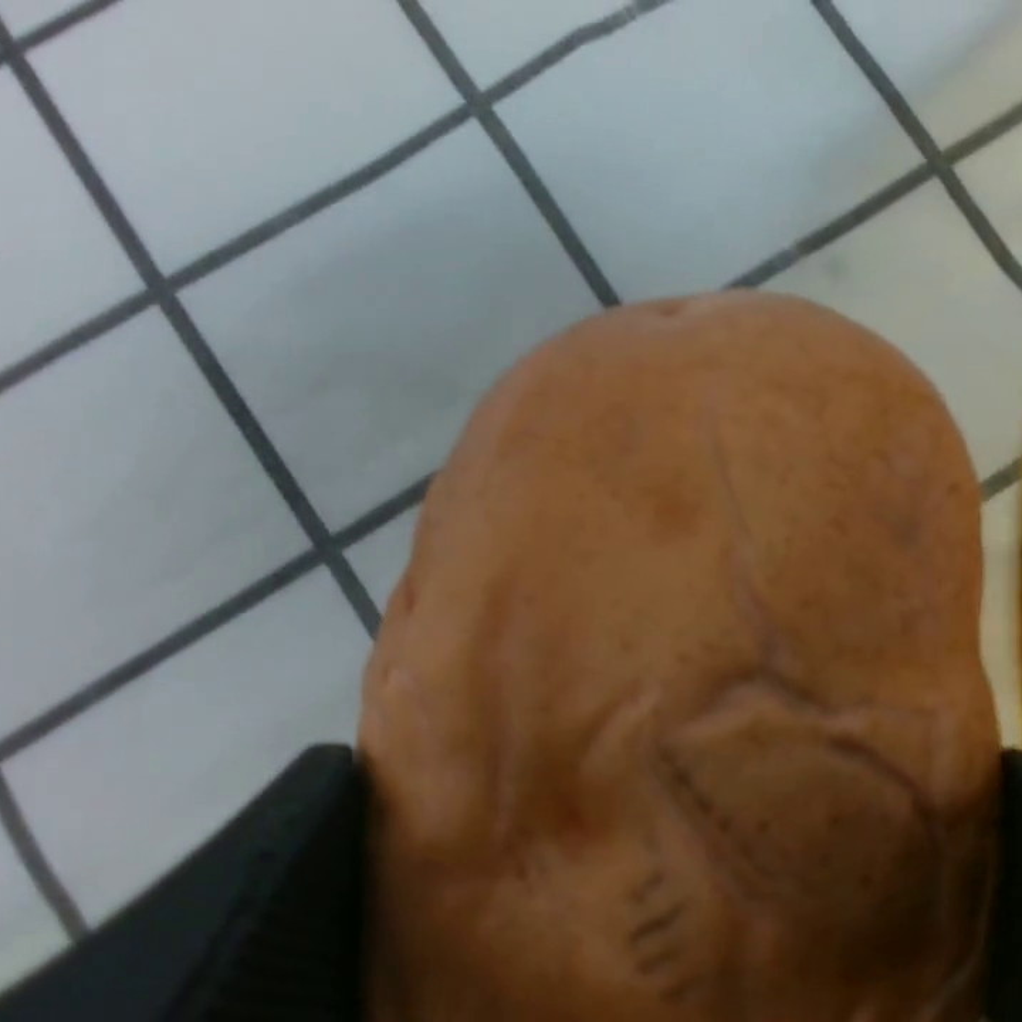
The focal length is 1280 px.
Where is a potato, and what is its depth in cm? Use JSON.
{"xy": [691, 612], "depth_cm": 9.7}
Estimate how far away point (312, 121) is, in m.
0.18
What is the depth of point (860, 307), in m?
0.18
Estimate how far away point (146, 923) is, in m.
0.08
